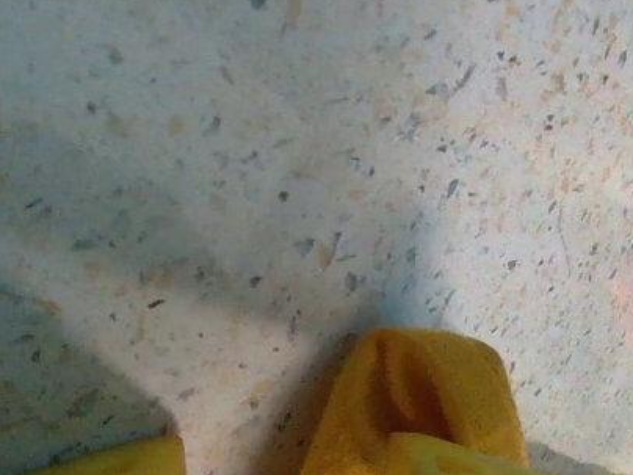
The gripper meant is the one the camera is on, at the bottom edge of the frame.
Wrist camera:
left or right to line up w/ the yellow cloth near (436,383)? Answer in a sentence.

With the gripper as reference, the yellow cloth near (436,383) sits to the right.

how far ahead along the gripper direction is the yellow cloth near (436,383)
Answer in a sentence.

In the gripper's forward direction, the gap from the tips to the yellow cloth near (436,383) measures 8 mm.

